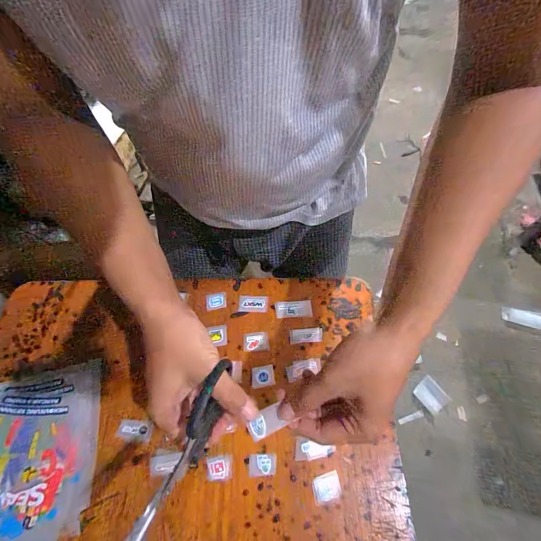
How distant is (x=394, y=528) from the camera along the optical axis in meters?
0.350

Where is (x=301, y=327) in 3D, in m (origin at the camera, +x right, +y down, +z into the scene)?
(0.048, 0.088, 0.471)

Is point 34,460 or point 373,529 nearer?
point 373,529

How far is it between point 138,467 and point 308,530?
0.719ft

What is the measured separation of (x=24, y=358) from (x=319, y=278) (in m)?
0.467

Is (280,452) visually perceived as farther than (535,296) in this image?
No

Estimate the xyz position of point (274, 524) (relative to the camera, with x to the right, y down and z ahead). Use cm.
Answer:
(0.5, 29.6, 35.5)

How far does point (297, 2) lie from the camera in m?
0.180

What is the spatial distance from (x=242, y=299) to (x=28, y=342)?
0.334m

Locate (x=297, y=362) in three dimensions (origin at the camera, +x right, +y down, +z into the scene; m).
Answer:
(0.040, 0.133, 0.441)

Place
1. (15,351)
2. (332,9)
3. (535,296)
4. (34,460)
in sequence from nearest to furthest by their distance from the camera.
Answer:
1. (332,9)
2. (34,460)
3. (15,351)
4. (535,296)

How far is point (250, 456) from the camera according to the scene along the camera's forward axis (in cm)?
38.7

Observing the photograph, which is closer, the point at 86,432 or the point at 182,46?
the point at 182,46

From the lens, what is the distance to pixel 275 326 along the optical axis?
0.471 m

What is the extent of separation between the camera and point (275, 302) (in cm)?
49.1

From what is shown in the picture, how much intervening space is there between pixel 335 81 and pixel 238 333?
35.2 cm

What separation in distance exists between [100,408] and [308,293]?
0.342 metres

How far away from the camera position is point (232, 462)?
0.385 m

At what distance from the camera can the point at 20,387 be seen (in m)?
0.437

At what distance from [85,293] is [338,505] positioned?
48.0cm

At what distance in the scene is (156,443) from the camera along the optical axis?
0.398m

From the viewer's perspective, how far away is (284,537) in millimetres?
349

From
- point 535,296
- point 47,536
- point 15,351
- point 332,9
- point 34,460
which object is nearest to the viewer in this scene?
point 332,9
